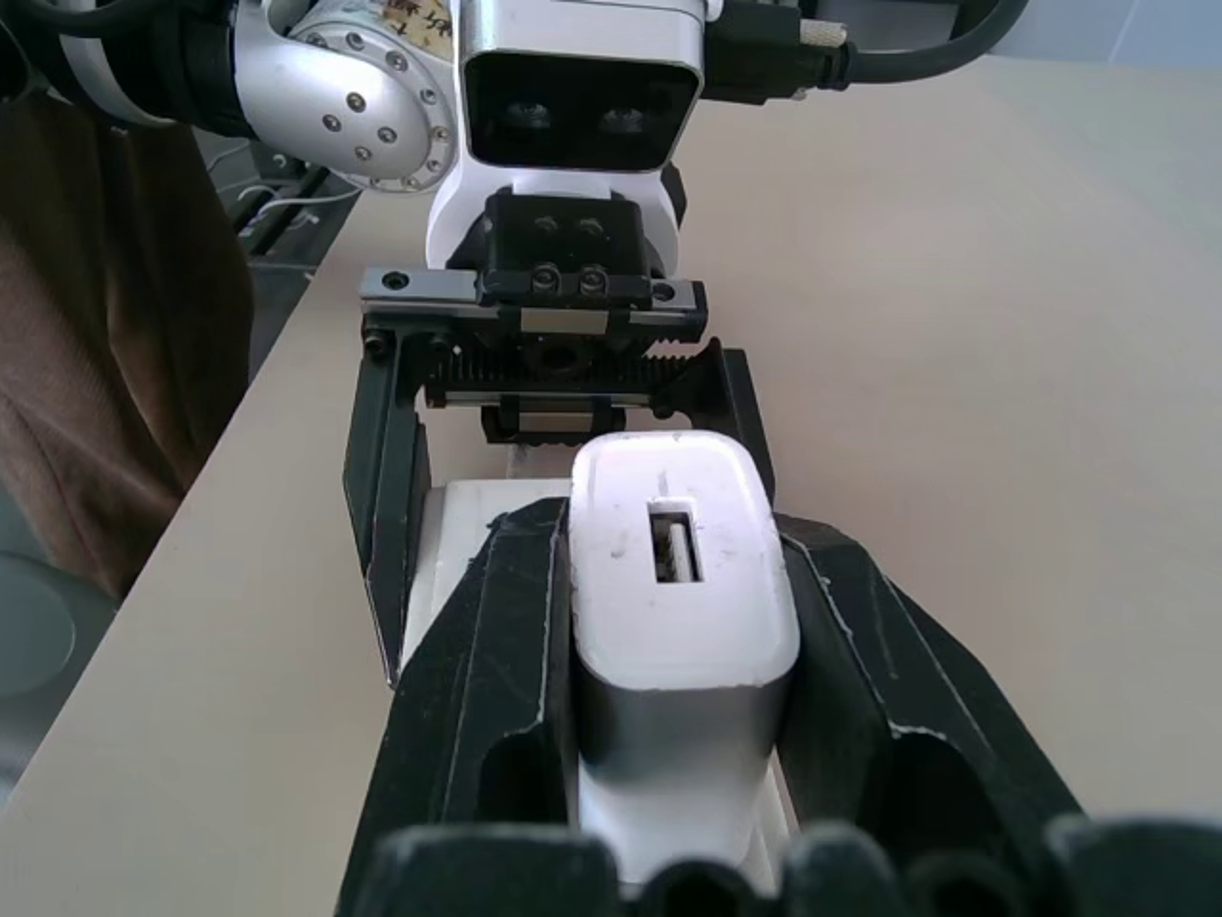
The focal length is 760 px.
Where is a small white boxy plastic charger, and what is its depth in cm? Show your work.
Position in the image: (684, 621)
Edge pixels: (581, 660), (797, 652)
Size in the image = √((797 - 581)² + (660 - 652)²) = 216 px
Physical size ≈ 2.1 cm
Depth = focal length · physical size / size in the image = 760 · 2.1 / 216 = 7.4 cm
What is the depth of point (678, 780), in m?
0.079
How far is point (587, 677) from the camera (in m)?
0.071
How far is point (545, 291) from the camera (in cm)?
15.6
